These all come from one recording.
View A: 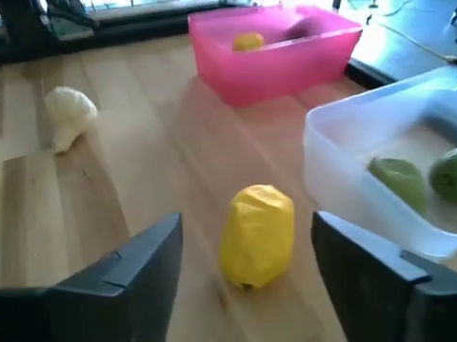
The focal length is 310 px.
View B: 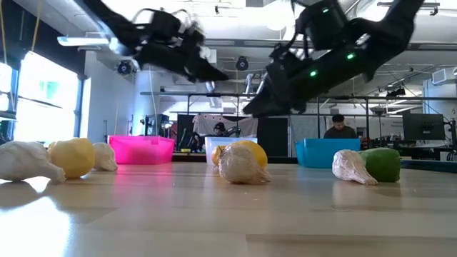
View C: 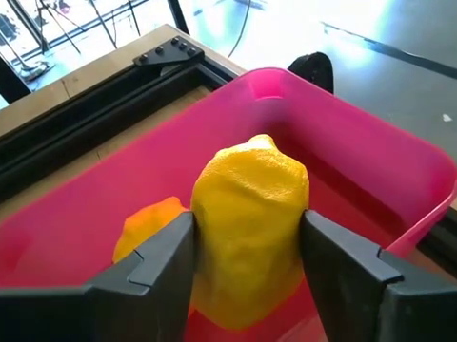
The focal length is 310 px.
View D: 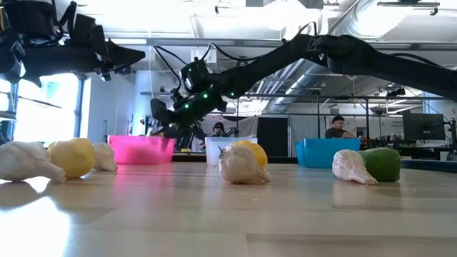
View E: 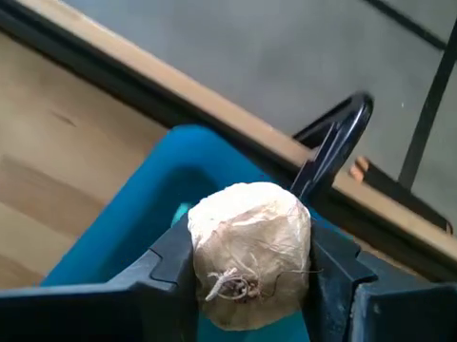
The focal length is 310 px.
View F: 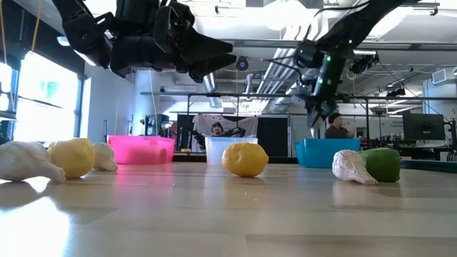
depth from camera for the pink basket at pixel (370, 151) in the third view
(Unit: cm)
approx. 14.7 cm
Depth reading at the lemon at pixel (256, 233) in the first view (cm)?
approx. 18.1 cm
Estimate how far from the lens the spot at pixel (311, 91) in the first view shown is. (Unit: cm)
approx. 38.2 cm
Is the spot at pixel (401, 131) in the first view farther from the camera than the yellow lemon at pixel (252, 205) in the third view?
yes
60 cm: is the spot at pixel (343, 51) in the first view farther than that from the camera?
no
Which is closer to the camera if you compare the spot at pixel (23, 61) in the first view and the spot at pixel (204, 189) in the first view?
the spot at pixel (204, 189) in the first view
